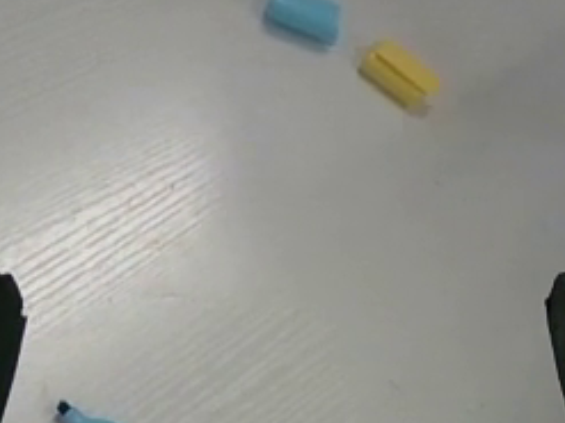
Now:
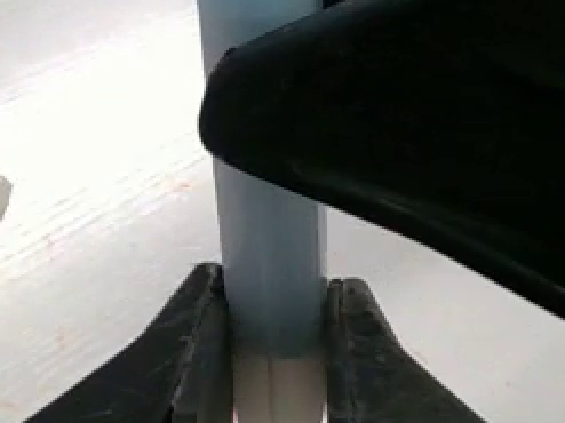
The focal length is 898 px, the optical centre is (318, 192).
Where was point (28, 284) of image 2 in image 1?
hidden
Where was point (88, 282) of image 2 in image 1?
[68, 338]
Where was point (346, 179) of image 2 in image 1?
moved
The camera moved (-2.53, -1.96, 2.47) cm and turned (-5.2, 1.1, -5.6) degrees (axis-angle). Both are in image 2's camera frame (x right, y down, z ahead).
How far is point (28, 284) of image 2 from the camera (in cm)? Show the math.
In image 1: hidden, so can't triangulate
Depth by eye ~ 34.8 cm
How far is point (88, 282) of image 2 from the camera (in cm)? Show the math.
In image 1: (68, 338)
Lens distortion: small
With the camera's turn undone = (68, 338) rotated by (5.2, -1.1, 5.6) degrees = (43, 230)
Shift in y = 230 - 282 = -52 px
Pixels from centre = 230 - 192 = 38 px
Depth = (focal length * move down - pixels from centre * move ahead) / shift = (898 * (-1.96) - 38 * 2.47) / (-52) = (-1760.08 - 93.86) / (-52) = -1853.94 / (-52) = 35.7 cm
